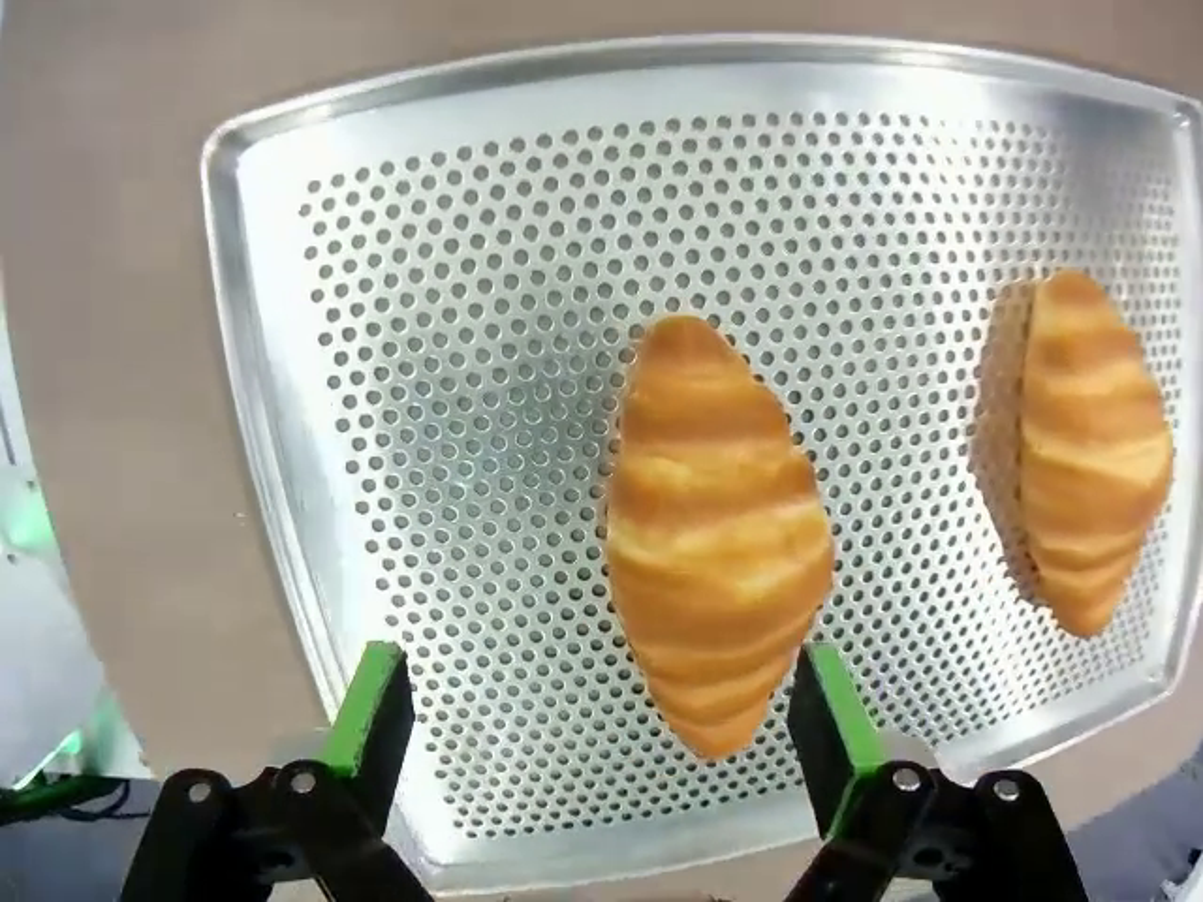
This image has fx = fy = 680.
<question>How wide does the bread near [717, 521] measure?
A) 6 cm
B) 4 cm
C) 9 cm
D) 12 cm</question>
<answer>A) 6 cm</answer>
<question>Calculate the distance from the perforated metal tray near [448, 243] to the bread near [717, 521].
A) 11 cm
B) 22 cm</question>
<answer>A) 11 cm</answer>
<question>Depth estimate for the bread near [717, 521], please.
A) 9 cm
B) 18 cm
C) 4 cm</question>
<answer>B) 18 cm</answer>
